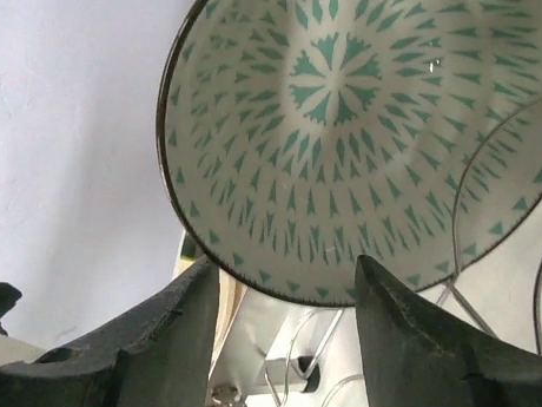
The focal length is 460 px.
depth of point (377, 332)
10.8 centimeters
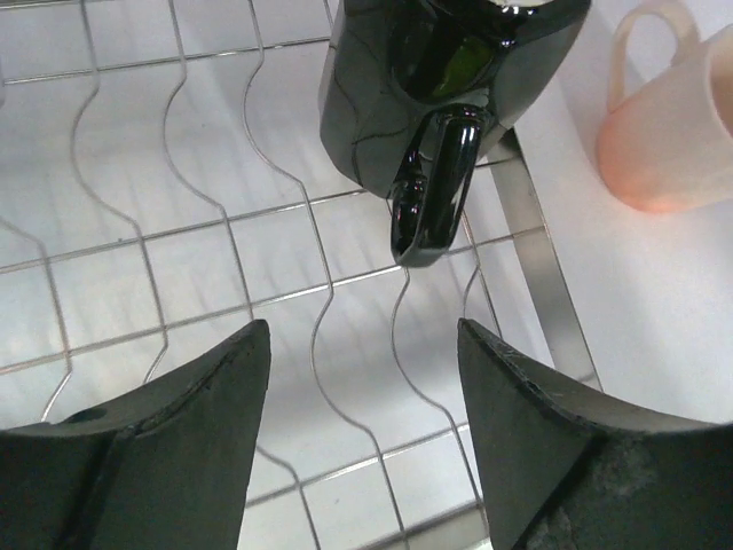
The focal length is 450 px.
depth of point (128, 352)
23.4 centimeters
